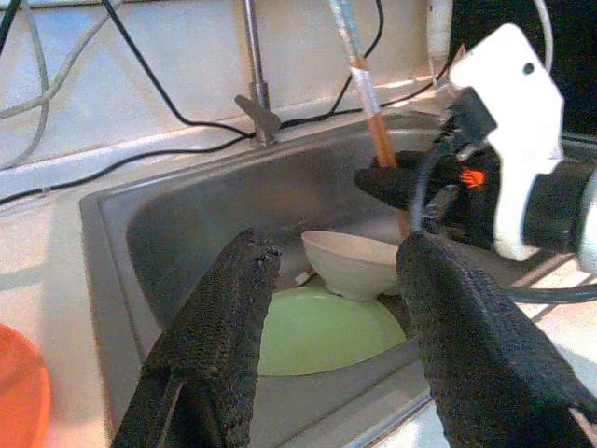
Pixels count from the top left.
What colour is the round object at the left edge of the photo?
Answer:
Orange-red
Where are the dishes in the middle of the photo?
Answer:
They are in a grey metal sink.
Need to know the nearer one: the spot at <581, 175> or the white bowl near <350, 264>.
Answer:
The spot at <581, 175>.
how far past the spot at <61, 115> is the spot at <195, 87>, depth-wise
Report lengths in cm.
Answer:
About 7.5 centimetres.
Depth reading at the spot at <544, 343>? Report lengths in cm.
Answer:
About 6.2 centimetres.
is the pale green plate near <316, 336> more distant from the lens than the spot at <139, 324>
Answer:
Yes.
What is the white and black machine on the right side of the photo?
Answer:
A robot arm
